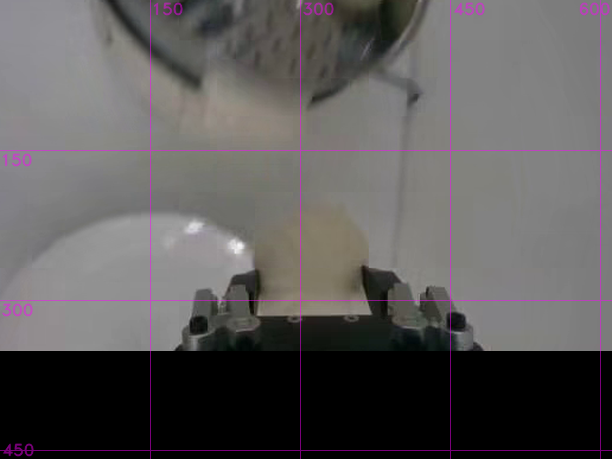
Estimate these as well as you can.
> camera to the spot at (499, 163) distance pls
0.666 meters
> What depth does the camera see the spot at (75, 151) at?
0.404 meters
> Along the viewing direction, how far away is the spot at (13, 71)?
0.385 meters
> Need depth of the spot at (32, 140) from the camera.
0.387 meters
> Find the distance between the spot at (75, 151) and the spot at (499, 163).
0.627 meters
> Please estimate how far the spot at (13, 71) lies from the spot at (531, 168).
0.770 meters
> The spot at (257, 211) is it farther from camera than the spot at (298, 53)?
yes
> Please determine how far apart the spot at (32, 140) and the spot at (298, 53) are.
0.281 meters
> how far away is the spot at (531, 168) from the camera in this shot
0.702 meters
